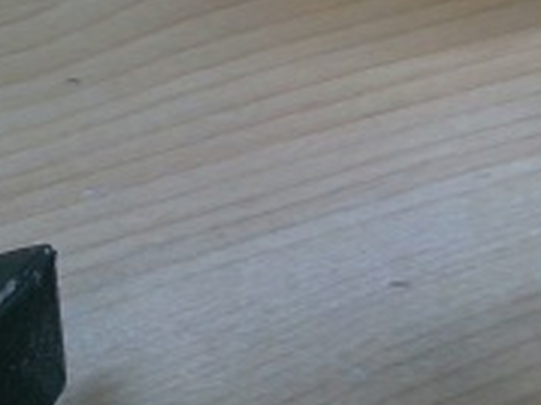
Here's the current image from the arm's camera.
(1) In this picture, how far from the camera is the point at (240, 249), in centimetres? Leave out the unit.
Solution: 12.3
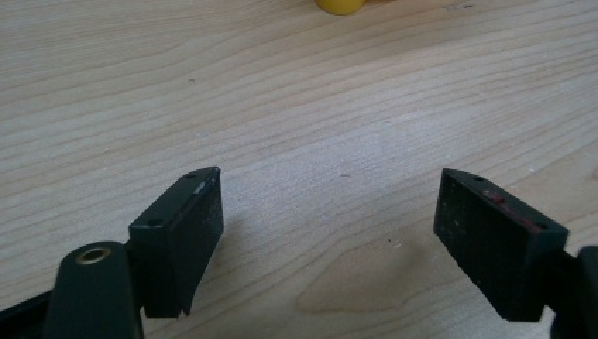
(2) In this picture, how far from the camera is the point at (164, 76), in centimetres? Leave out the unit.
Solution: 13.9
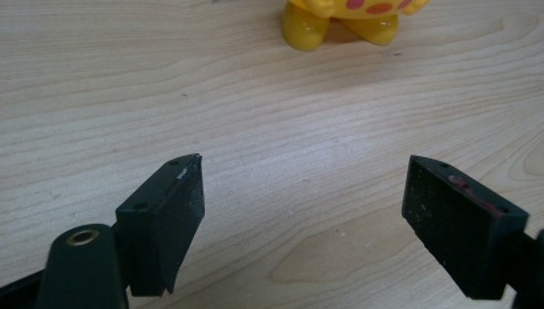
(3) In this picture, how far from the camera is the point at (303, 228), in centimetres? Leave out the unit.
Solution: 13.7
